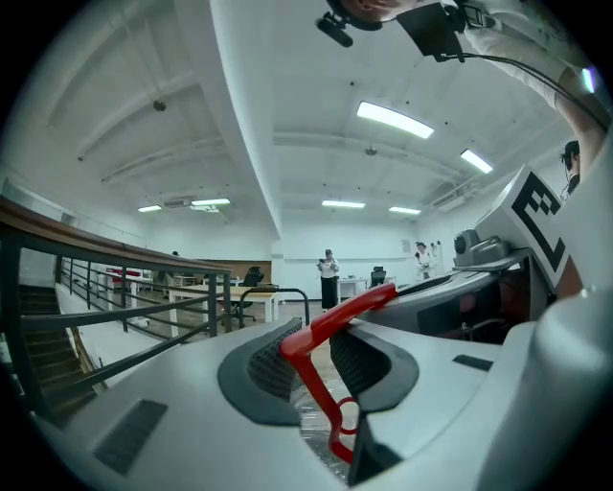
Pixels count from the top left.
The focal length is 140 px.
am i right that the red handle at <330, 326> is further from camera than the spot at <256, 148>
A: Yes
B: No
B: No
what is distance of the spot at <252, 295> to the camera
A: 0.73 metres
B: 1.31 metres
B: 1.31 metres
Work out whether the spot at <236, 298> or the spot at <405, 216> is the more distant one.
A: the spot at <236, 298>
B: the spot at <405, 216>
B: the spot at <405, 216>
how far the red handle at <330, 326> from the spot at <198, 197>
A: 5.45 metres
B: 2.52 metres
A: 5.45 metres
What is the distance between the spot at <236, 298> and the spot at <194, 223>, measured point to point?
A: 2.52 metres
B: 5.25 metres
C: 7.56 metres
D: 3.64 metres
B: 5.25 metres
